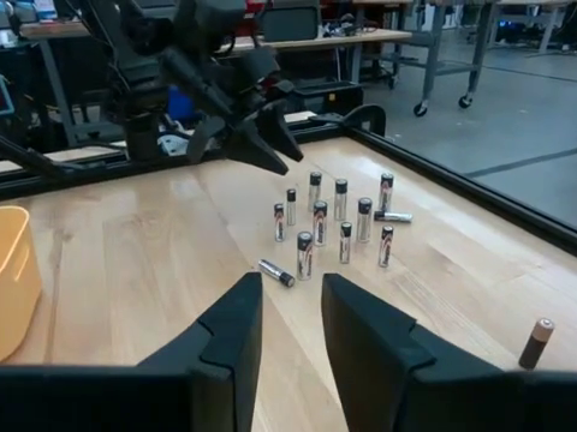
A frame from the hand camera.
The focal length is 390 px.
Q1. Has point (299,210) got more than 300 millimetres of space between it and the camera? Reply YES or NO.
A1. YES

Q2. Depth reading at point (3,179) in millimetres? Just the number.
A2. 556

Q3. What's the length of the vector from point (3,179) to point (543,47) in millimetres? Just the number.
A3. 6578

